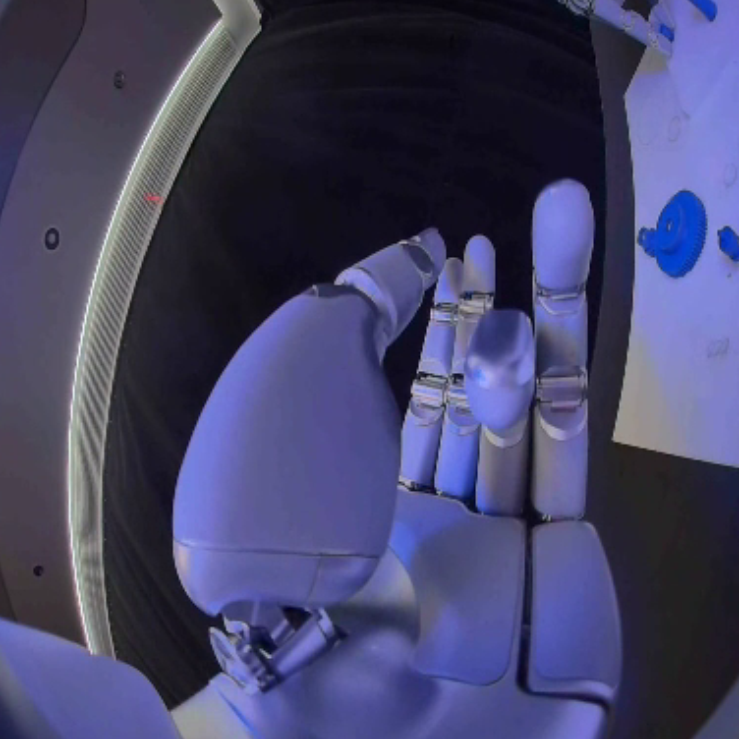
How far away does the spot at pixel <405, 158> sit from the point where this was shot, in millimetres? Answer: Approximately 573 millimetres.
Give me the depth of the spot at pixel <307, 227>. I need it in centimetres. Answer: Approximately 65.7 centimetres.
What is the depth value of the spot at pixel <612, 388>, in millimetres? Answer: Approximately 214 millimetres.
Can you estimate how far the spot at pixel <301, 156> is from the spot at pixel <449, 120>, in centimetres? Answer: Approximately 44.4 centimetres.
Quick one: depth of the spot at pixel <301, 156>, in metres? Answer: Approximately 0.698 metres.
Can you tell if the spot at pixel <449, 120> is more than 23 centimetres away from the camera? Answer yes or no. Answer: Yes.
